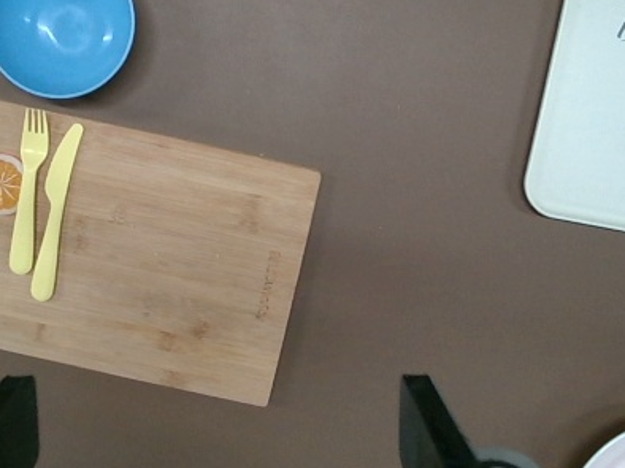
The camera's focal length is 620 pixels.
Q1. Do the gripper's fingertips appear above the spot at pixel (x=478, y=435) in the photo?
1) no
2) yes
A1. 2)

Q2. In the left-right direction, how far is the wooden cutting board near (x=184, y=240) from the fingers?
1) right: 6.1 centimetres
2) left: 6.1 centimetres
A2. 2)

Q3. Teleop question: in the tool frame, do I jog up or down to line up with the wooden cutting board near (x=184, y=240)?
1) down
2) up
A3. 1)

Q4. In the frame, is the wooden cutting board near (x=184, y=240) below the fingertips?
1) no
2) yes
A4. 1)

